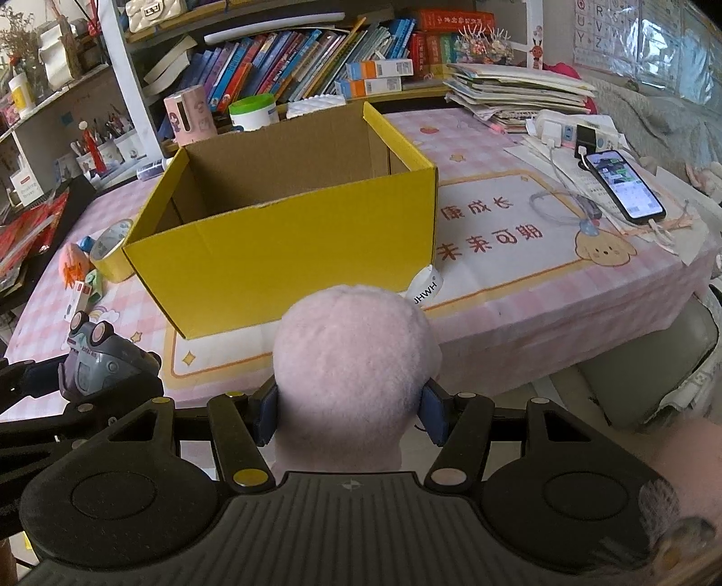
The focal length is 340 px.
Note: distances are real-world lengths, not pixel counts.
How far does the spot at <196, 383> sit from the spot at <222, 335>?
5.3 centimeters.
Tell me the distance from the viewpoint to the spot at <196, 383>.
26.6 centimeters.
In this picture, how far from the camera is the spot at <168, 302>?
26.1 centimeters.
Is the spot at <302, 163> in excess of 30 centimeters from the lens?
Yes.
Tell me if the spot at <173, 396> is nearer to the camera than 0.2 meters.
No.
